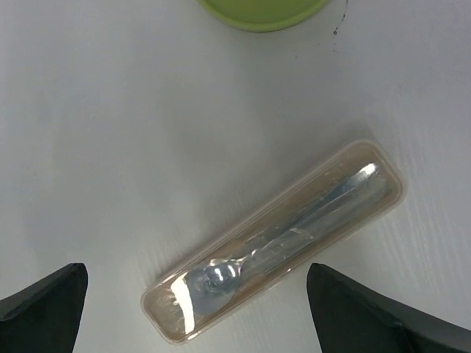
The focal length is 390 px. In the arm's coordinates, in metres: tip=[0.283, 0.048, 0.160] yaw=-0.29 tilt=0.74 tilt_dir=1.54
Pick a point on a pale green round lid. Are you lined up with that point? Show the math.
Pale green round lid: pixel (259, 3)
Where the gripper would land if it went straight down: (243, 218)
Offset right in the image ≈ 0.011 m
Offset up in the image ≈ 0.143 m
Image right, in the arm's axes = (cos(yaw), sin(yaw)) = (cos(-0.29), sin(-0.29)) = (0.958, -0.286)
Image up, in the arm's axes = (-sin(yaw), cos(yaw)) = (0.286, 0.958)
Move = offset right · image right + offset up · image up = 0.011 · (0.958, -0.286) + 0.143 · (0.286, 0.958) = (0.051, 0.134) m
Goal = tip + move = (0.283, 0.048) + (0.051, 0.134) = (0.334, 0.182) m
Length of the move = √(0.051² + 0.134²) = 0.143 m
Lined up (within 0.02 m)? 0.143 ≥ 0.02, so no
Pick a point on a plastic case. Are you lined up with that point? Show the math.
Plastic case: pixel (357, 185)
Where the gripper would land if it went straight down: (243, 218)
Offset right in the image ≈ 0.076 m
Offset up in the image ≈ 0.025 m
Image right, in the arm's axes = (cos(yaw), sin(yaw)) = (cos(-0.29), sin(-0.29)) = (0.958, -0.286)
Image up, in the arm's axes = (-sin(yaw), cos(yaw)) = (0.286, 0.958)
Move = offset right · image right + offset up · image up = 0.076 · (0.958, -0.286) + 0.025 · (0.286, 0.958) = (0.080, 0.002) m
Goal = tip + move = (0.283, 0.048) + (0.080, 0.002) = (0.363, 0.050) m
Length of the move = √(0.080² + 0.002²) = 0.080 m
Lined up (within 0.02 m)? 0.080 ≥ 0.02, so no
